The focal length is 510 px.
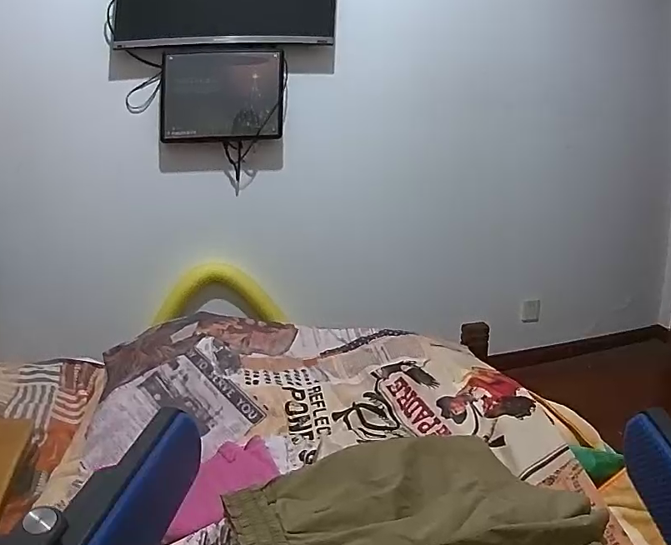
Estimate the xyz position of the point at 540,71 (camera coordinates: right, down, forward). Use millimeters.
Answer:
(791, -805, 1799)

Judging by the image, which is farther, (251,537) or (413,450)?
(413,450)

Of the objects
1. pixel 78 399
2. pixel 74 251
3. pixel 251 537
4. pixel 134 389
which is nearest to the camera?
pixel 251 537

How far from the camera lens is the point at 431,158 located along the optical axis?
5.890 ft

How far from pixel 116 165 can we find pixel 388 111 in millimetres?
946

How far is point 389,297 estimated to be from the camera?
1.89 meters

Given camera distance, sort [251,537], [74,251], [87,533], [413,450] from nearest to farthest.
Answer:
1. [87,533]
2. [251,537]
3. [413,450]
4. [74,251]

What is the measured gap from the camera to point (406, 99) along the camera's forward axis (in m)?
1.72

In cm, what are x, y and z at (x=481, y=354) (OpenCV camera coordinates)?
(37.0, 21.2, 126.2)

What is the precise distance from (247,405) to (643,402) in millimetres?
1653

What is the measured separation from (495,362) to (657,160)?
1.25m

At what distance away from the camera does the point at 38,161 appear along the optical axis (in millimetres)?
1486

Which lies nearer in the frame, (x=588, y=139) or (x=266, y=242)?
(x=266, y=242)

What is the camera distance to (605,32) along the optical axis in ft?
5.96

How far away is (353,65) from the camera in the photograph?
5.408ft

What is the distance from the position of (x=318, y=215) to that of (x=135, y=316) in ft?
2.40

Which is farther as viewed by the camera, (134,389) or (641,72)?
(641,72)

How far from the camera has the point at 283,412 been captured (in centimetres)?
82.0

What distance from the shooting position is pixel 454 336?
2.00 metres

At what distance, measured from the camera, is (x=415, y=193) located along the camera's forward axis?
5.944 ft

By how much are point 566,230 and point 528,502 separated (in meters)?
1.74

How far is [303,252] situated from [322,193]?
0.700 feet

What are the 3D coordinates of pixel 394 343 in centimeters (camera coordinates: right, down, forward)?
(11.0, 13.4, 95.5)
